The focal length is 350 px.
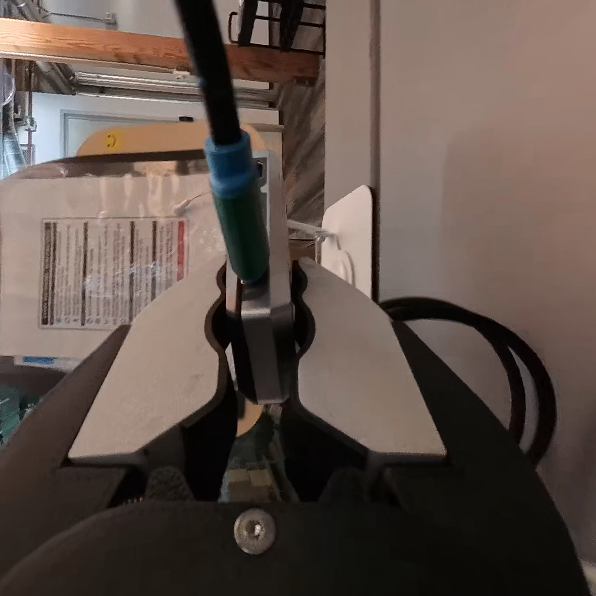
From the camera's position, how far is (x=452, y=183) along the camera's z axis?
27.8 cm

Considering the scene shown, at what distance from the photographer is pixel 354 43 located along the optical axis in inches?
17.61

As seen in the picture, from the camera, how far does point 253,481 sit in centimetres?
395.4

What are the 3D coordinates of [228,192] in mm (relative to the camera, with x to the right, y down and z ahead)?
(-15, -23, 73)

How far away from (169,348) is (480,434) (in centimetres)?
6.8

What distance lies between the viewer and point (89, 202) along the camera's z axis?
0.376 m

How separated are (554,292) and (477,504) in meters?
0.182

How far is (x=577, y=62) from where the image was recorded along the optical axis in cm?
18.9

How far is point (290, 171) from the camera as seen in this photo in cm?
378.5

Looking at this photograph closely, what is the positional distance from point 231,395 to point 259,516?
0.032 metres

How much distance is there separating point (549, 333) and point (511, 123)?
0.128 m

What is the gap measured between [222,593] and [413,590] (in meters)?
0.024

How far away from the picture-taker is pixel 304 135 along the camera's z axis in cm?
321.2

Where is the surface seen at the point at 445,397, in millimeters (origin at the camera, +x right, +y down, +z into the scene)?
(30, 20, 78)

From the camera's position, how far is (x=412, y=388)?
79 mm

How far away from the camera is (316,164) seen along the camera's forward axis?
2883 mm

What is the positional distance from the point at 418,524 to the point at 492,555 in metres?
0.011

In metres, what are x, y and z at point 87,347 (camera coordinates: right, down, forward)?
(-0.241, 0.055, 0.382)
